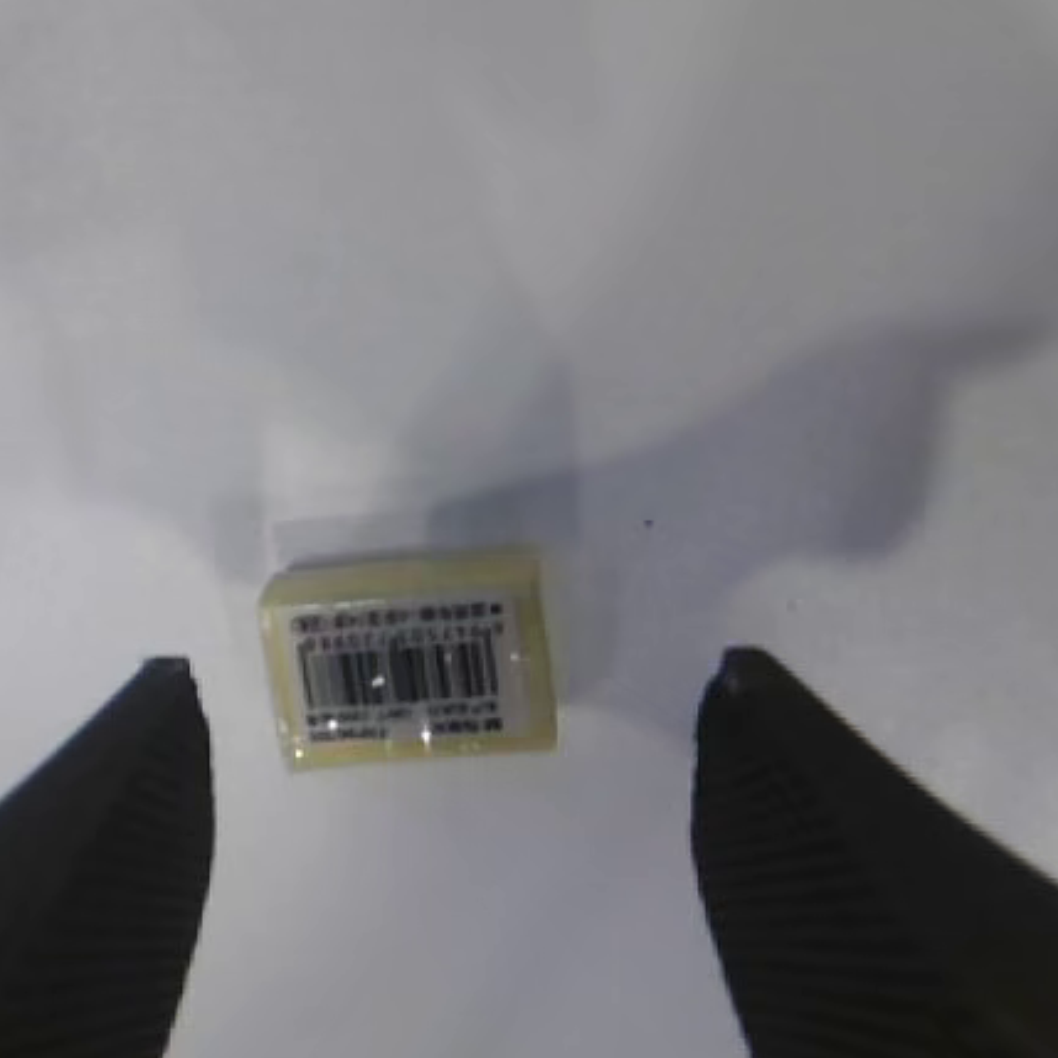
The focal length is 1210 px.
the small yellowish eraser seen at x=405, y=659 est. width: 23 mm.
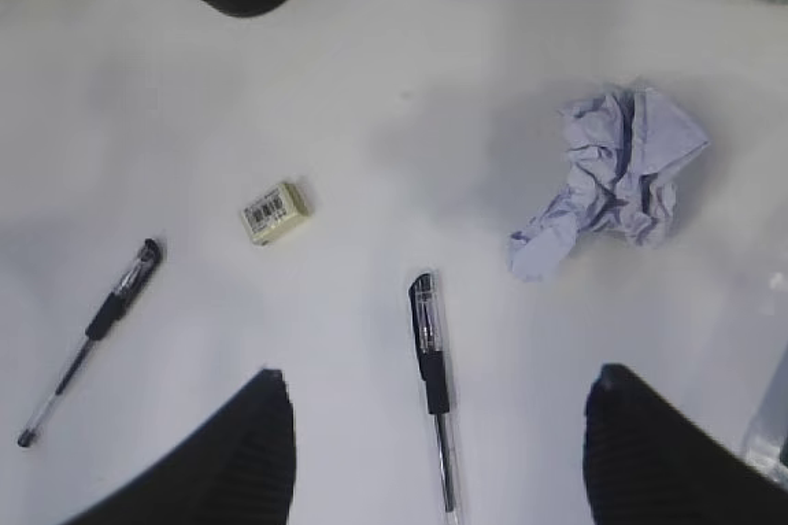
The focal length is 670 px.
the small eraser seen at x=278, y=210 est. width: 24 mm.
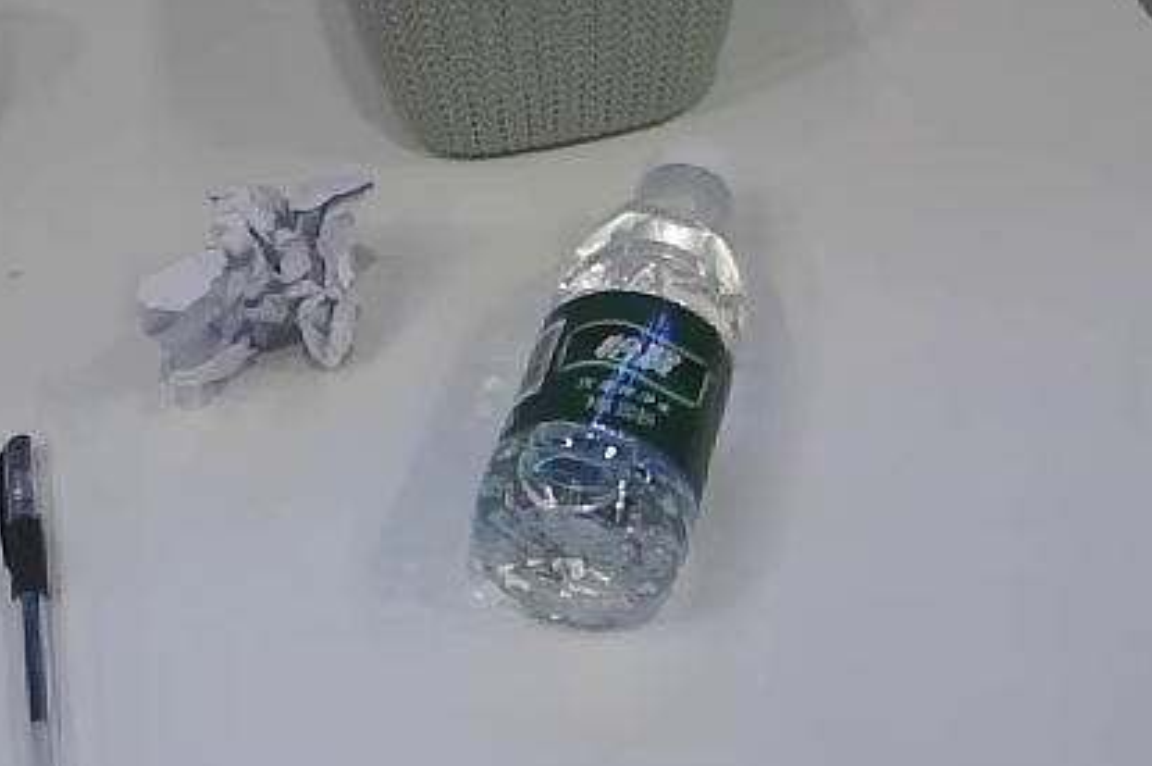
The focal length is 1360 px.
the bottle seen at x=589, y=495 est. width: 56 mm.
